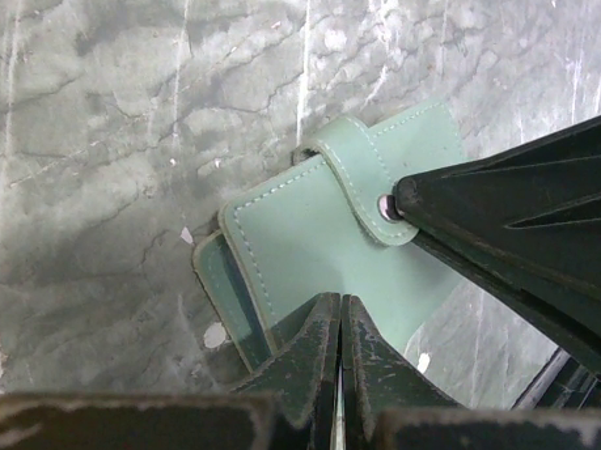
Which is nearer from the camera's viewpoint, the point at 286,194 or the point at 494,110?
the point at 286,194

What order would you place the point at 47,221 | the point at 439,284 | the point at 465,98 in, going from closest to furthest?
1. the point at 47,221
2. the point at 439,284
3. the point at 465,98

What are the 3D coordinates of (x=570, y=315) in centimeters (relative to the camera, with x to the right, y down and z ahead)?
(6.7, 2.3, 12.1)

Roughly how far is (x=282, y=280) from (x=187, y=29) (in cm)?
6.9

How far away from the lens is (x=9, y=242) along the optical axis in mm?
108

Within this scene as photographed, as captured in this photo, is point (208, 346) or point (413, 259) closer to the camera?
point (208, 346)

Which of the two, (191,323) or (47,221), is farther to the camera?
(191,323)

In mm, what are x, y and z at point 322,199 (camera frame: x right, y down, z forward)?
(7, -7, 148)

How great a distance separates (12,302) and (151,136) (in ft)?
0.155

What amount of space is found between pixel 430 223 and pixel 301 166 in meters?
0.040

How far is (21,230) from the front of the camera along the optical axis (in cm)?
10.9

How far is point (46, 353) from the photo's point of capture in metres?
0.113

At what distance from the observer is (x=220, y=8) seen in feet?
0.450

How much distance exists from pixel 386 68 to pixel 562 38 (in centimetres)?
17.2

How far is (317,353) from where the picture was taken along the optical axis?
3.79 inches

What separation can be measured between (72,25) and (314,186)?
6.9 centimetres

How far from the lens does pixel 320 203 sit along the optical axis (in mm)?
148

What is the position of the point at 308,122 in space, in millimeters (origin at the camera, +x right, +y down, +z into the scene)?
(3, -32, 160)

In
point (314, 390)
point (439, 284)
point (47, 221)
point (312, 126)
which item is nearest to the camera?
point (314, 390)

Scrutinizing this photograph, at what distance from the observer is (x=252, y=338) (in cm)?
14.8

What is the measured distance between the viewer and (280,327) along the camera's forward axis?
0.143 metres

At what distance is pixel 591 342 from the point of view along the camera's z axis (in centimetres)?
12.3

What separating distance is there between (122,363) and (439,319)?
14.0cm
